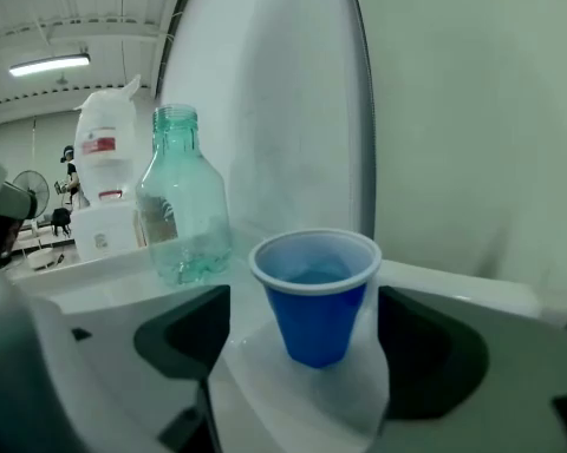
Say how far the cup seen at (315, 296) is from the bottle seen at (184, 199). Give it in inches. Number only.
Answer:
7.6
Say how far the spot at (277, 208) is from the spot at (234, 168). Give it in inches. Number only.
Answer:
5.8
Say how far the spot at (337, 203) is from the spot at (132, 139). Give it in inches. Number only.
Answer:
165.5
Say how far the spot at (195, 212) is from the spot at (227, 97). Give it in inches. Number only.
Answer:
10.7
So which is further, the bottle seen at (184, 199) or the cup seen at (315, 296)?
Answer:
bottle
